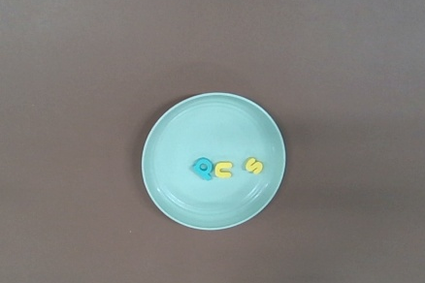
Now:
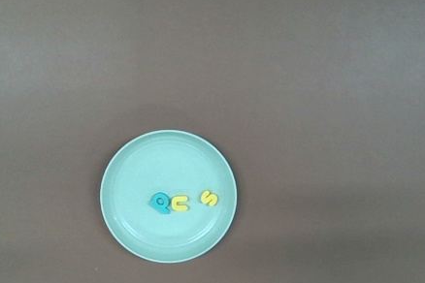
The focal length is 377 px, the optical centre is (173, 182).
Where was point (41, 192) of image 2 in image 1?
[75, 151]
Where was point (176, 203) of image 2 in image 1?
[219, 169]
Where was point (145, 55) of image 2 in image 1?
[199, 4]
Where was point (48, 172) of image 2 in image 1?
[83, 130]
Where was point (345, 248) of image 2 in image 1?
[384, 221]
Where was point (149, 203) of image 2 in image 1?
[192, 168]
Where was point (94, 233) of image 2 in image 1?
[130, 196]
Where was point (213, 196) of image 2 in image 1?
[259, 164]
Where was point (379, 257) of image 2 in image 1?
[416, 231]
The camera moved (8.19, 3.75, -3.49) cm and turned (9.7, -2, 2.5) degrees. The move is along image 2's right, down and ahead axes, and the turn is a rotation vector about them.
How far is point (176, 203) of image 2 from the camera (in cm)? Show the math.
In image 1: (219, 169)
Lens distortion: small
Without the rotation = (219, 169) rotated by (-9.7, 2, -2.5) degrees = (234, 231)
Disparity in x = 234 - 176 = 58 px
Pixels from centre = 234 - 173 = 61 px
Depth = (focal length * move right - pixels from centre * move ahead) / disparity = (377 * 8.19 - 61 * (-3.49)) / 58 = (3087.63 - (-212.89)) / 58 = 3300.52 / 58 = 56.9 cm
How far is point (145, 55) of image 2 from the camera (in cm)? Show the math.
In image 1: (199, 4)
Lens distortion: small
Without the rotation = (199, 4) rotated by (-9.7, 2, -2.5) degrees = (204, 75)
Disparity in x = 204 - 145 = 59 px
Pixels from centre = 204 - 173 = 31 px
Depth = (focal length * move right - pixels from centre * move ahead) / disparity = (377 * 8.19 - 31 * (-3.49)) / 59 = (3087.63 - (-108.19)) / 59 = 3195.82 / 59 = 54.2 cm
